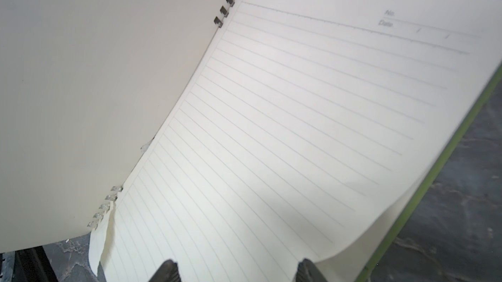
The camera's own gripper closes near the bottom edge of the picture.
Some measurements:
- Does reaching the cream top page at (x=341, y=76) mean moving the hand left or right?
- Confirmed: right.
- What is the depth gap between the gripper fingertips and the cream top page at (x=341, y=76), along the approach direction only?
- Still 7 centimeters.
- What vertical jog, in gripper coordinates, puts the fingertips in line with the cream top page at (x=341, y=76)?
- Move the gripper 6 centimeters up.
